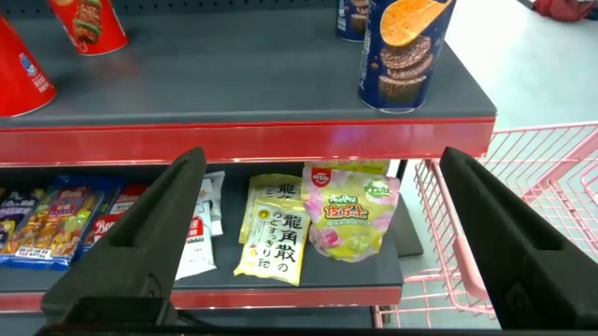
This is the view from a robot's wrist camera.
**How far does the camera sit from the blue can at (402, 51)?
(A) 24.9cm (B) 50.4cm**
A

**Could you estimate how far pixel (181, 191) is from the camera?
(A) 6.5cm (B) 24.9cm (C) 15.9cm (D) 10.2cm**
D

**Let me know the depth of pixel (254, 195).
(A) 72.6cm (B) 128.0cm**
A

